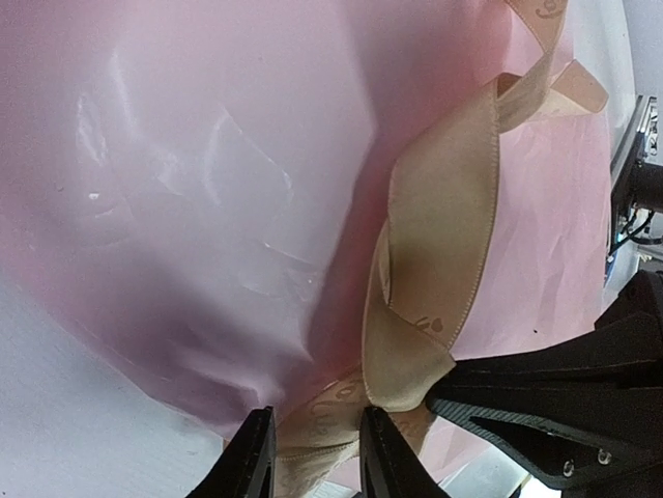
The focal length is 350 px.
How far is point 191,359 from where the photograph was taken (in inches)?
4.58

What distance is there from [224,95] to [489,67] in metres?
0.142

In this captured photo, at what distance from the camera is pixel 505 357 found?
9.9cm

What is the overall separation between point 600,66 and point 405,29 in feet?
0.984

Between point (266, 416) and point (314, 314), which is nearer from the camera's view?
point (266, 416)

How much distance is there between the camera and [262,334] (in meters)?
0.129

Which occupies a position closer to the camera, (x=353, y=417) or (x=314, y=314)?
(x=353, y=417)

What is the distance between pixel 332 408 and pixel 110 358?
0.076 meters

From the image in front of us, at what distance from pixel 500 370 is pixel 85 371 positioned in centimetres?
13.5

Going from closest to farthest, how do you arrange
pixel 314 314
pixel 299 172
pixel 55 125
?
1. pixel 55 125
2. pixel 299 172
3. pixel 314 314

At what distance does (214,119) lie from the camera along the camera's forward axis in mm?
100

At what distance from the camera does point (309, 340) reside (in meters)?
0.142

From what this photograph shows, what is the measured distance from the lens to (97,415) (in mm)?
101

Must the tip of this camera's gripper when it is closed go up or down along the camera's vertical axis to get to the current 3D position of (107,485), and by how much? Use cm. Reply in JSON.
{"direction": "down", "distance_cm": 5.3}

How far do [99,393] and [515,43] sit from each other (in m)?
0.269

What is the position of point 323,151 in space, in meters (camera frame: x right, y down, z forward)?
(0.000, -0.032, 0.122)

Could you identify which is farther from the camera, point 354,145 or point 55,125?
point 354,145

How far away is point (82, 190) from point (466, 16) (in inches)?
7.12

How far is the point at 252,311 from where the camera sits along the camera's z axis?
12.4cm

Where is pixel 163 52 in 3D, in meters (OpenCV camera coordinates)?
(-0.046, -0.055, 0.085)

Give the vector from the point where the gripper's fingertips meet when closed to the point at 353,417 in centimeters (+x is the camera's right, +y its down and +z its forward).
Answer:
(1.0, 0.4, 0.9)

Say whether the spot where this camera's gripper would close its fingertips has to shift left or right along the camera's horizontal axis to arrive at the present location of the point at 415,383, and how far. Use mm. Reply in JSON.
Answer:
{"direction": "right", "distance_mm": 27}

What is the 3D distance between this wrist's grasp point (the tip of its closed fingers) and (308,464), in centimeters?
2.5

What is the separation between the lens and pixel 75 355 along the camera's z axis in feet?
0.305

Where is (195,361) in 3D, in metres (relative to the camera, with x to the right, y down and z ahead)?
(-0.046, 0.043, 0.117)

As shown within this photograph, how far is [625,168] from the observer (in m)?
0.328

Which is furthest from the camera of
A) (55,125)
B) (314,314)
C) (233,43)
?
(314,314)
